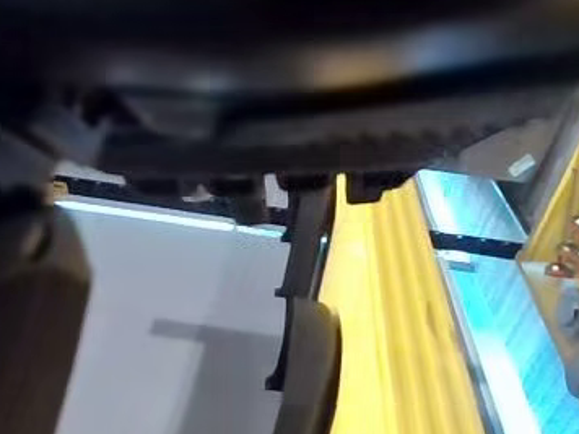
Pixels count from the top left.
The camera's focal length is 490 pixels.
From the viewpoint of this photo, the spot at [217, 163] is 0.067 meters away.
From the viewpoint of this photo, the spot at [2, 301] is 0.049 meters away.
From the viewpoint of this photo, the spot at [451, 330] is 0.278 meters away.
